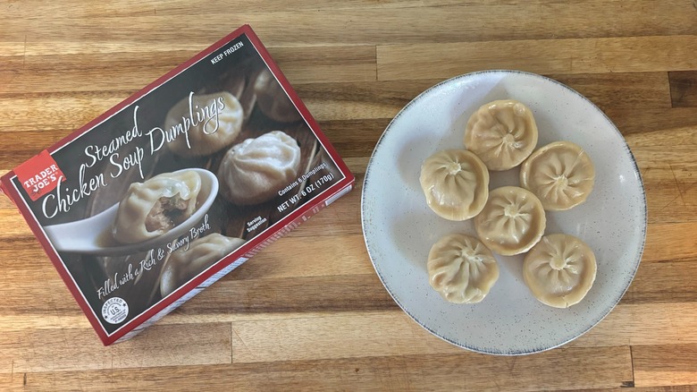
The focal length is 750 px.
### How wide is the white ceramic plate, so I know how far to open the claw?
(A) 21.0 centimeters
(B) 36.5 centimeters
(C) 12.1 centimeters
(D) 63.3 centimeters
A

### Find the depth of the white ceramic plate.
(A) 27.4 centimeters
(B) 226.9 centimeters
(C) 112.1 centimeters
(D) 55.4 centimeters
D

